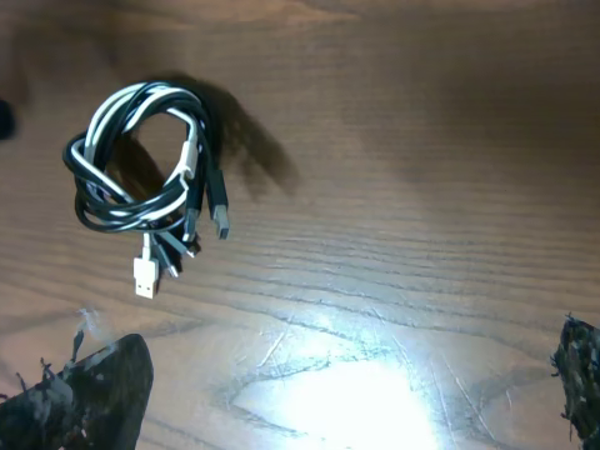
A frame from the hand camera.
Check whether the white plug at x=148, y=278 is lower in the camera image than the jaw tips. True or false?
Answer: False.
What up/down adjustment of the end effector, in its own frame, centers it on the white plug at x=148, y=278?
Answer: Down: 6.5 cm.
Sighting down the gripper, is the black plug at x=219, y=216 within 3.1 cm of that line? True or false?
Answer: False.
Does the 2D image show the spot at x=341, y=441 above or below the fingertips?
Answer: Below.
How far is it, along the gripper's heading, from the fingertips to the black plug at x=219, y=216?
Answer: 13.1 cm.
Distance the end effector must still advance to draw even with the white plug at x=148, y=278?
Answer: 14.2 cm.
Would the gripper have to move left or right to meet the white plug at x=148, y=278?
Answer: Left.
